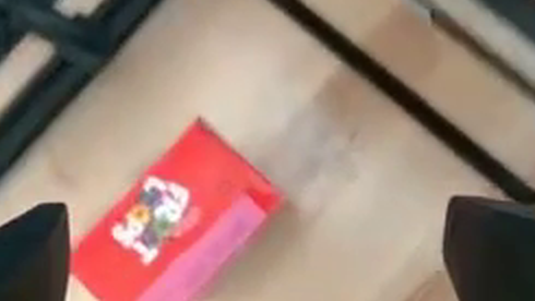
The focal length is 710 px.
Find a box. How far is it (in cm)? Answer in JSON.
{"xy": [175, 227], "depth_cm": 24.2}
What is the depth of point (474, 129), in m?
0.349
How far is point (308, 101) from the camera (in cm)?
36.6
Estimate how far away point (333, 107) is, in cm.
36.3
